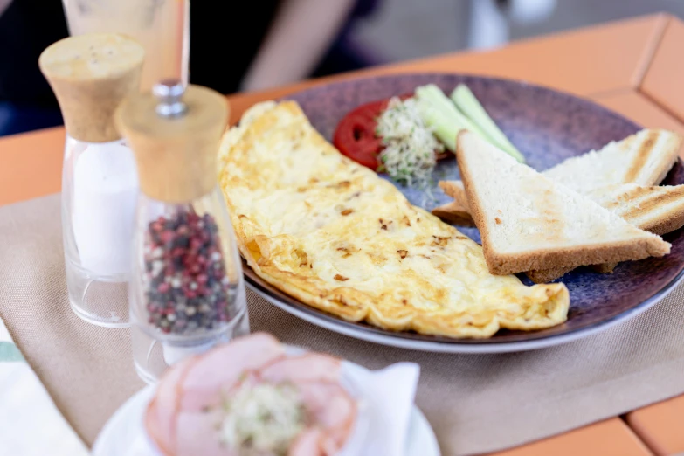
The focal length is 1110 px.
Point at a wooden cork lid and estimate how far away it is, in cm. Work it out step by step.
Location: (175, 139)
Opposite edges: (170, 81), (179, 202)
Span in pixels = √((179 - 170)² + (202 - 81)²) = 121 px
Physical span ≈ 5.3 cm
Depth = focal length · physical span / span in pixels = 1110 · 5.3 / 121 = 48.6 cm
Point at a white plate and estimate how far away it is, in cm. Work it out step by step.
Location: (140, 445)
Opposite edges: (103, 430), (436, 438)
Span in pixels = √((436 - 103)² + (438 - 430)²) = 333 px
Physical span ≈ 15.0 cm
Depth = focal length · physical span / span in pixels = 1110 · 15.0 / 333 = 50.0 cm
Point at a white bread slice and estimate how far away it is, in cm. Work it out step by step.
Location: (540, 217)
Opposite edges: (463, 180), (666, 253)
Span in pixels = √((666 - 463)² + (253 - 180)²) = 216 px
Physical span ≈ 12.2 cm
Depth = focal length · physical span / span in pixels = 1110 · 12.2 / 216 = 62.7 cm
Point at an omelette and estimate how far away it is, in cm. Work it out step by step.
Location: (360, 238)
Opposite edges: (221, 156), (549, 327)
Span in pixels = √((549 - 221)² + (327 - 156)²) = 370 px
Physical span ≈ 20.7 cm
Depth = focal length · physical span / span in pixels = 1110 · 20.7 / 370 = 62.1 cm
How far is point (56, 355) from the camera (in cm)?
57.6
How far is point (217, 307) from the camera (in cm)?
52.8
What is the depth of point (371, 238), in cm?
62.6
